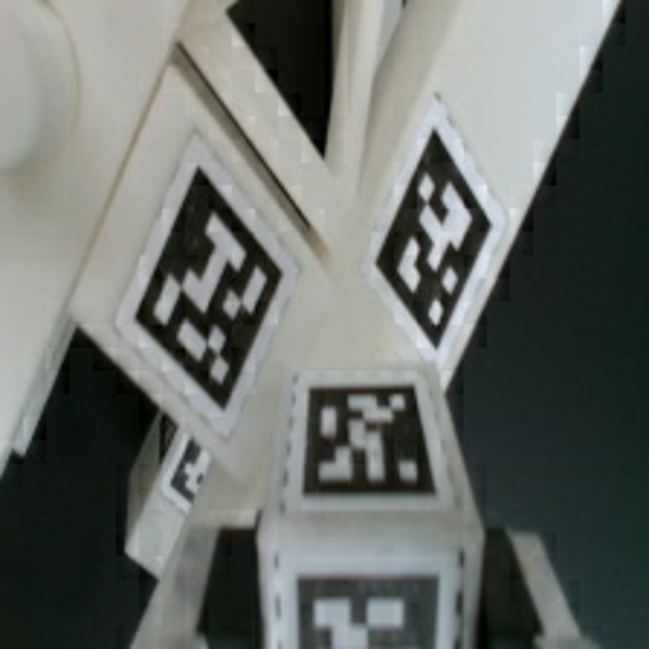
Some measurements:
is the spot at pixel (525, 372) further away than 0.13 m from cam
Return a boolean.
true
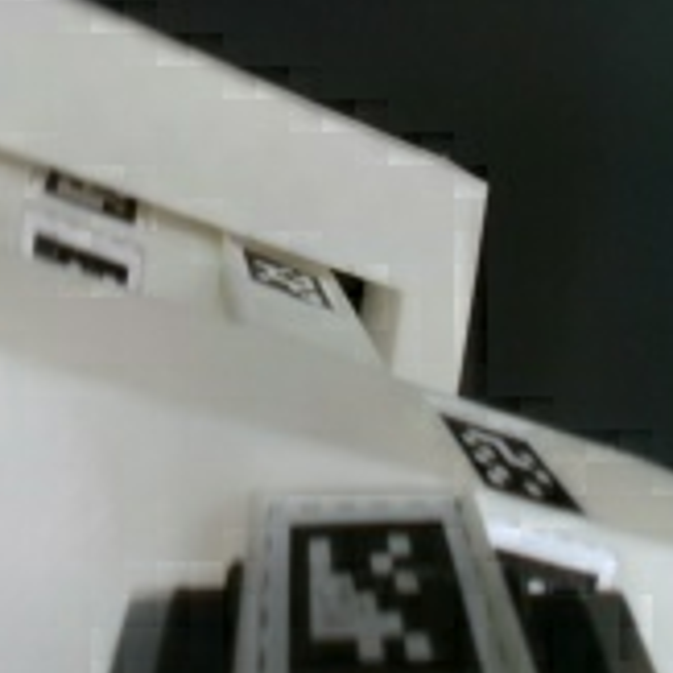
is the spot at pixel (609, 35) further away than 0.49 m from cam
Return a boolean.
false
